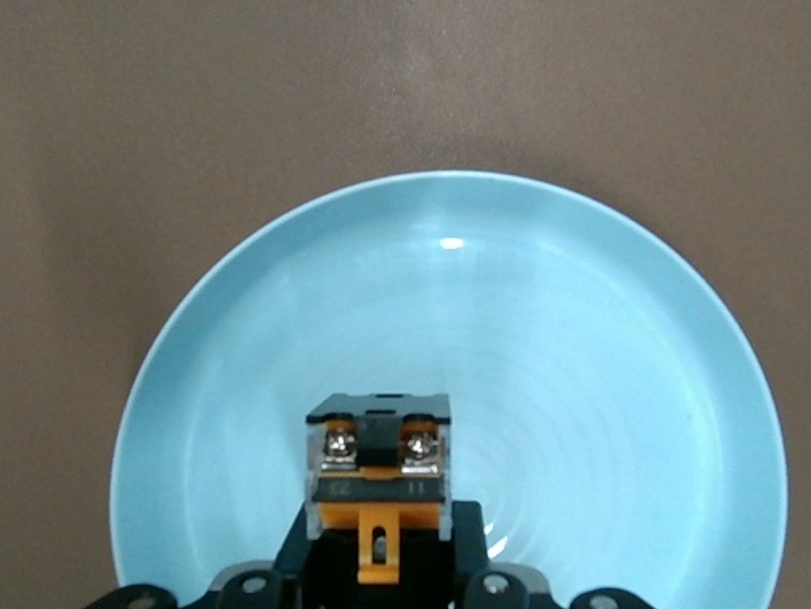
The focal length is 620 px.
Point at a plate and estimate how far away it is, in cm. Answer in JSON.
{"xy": [619, 452], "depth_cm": 18.6}
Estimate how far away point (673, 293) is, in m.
0.173
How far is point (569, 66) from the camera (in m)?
0.181
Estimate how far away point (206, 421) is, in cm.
17.9
